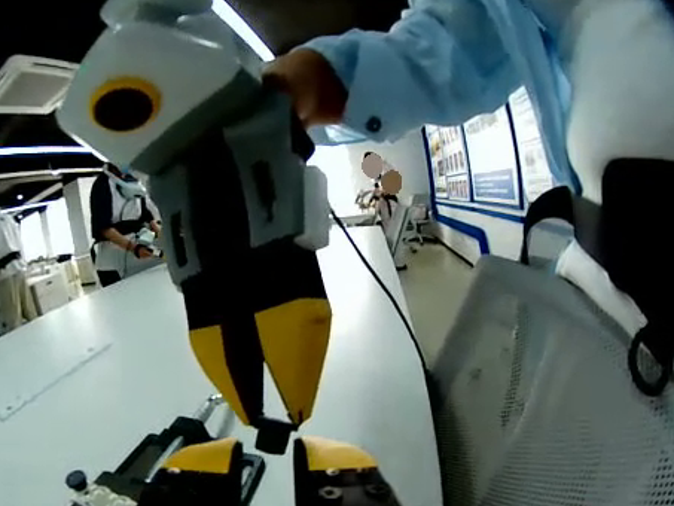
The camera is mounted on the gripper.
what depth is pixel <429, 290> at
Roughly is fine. 284 centimetres.
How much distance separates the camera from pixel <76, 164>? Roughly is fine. 395 centimetres.
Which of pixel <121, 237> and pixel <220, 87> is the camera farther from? Pixel <121, 237>.
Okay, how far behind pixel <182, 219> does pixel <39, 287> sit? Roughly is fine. 197 centimetres.
